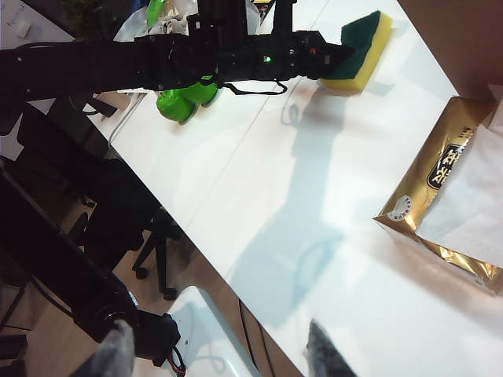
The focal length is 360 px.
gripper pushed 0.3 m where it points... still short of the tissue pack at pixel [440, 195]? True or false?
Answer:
false
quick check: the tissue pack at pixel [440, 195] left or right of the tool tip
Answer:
right
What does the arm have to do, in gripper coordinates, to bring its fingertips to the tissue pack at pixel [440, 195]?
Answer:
0.150 m to the right; 0.071 m down; 0.178 m forward
